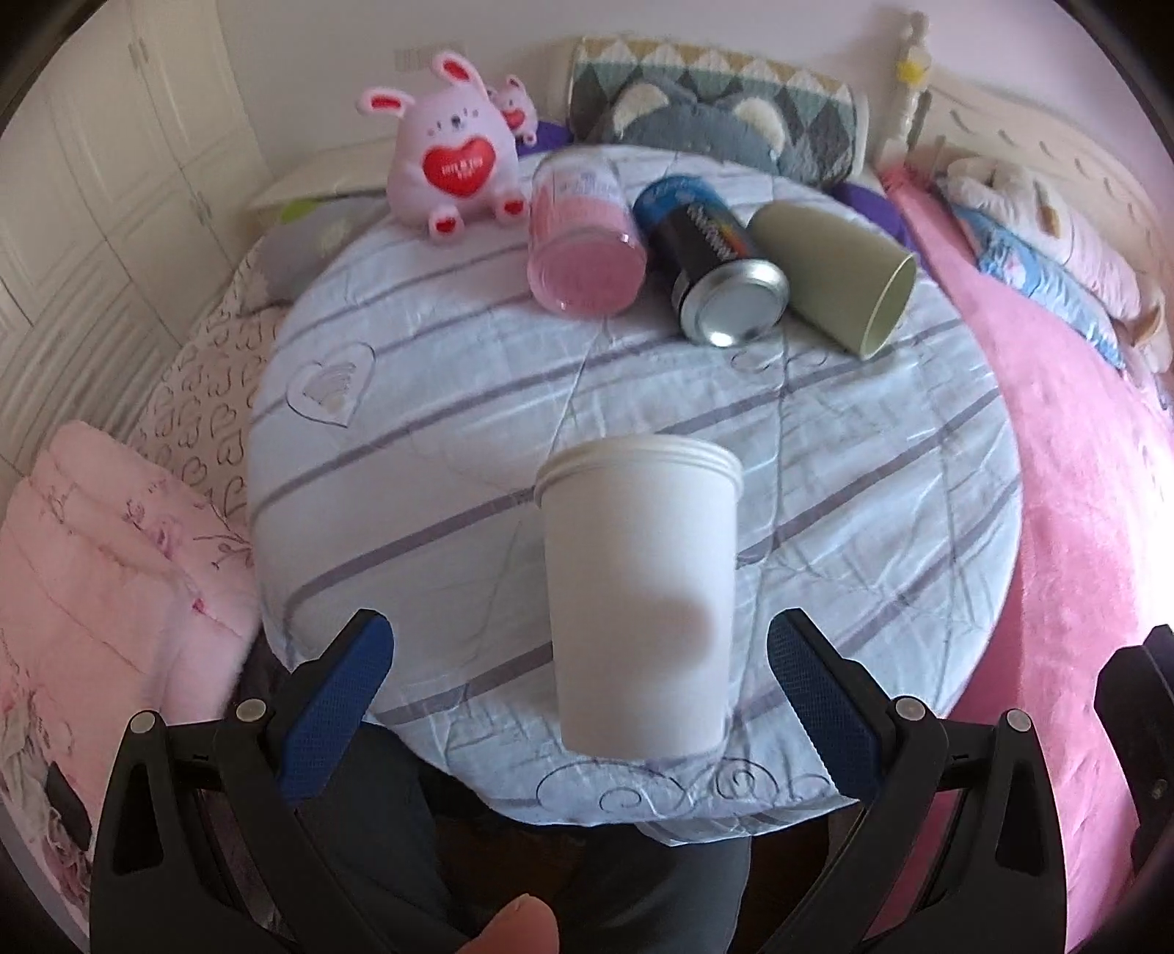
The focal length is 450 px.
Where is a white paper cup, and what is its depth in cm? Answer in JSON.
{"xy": [642, 514], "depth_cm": 12.8}
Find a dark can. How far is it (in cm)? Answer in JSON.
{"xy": [731, 293], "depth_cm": 20.6}
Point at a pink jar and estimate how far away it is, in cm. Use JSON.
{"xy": [588, 256], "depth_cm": 21.8}
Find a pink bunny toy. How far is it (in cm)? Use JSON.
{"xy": [454, 164], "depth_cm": 26.9}
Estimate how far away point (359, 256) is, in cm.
30.4
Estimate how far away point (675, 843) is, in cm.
25.5
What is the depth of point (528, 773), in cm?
15.0
